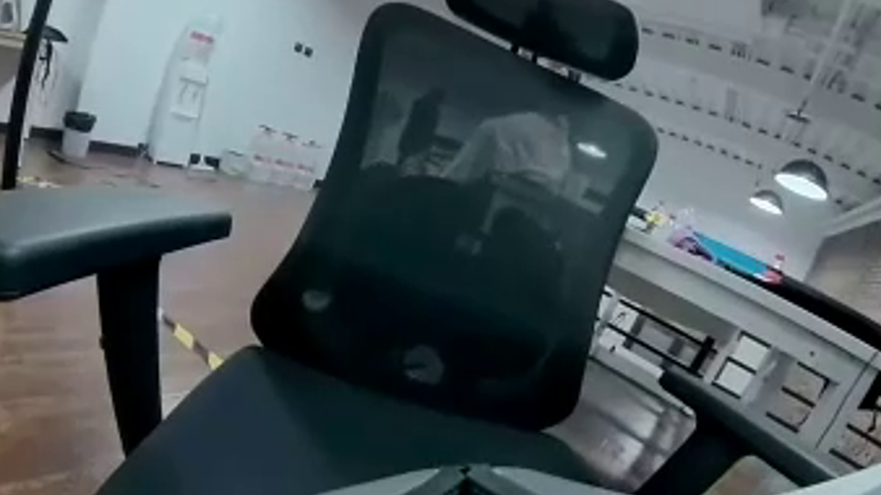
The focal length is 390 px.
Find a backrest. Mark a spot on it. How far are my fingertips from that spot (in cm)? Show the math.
Where the fingertips would meet: at (481, 461), depth ≈ 11.0 cm
Backrest: at (444, 272), depth ≈ 52.8 cm
Ahead = object depth - fingertip depth = 52.8 - 11.0 = 41.8 cm
Right of the fingertips ≈ -2.2 cm
Down from the fingertips ≈ -6.6 cm
Total distance = √(ahead² + right² + down²) = √(41.8² + (-2.2)² + (-6.6)²) = 42.4 cm
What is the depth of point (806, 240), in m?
4.288
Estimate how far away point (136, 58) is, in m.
2.240
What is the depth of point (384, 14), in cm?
54.1
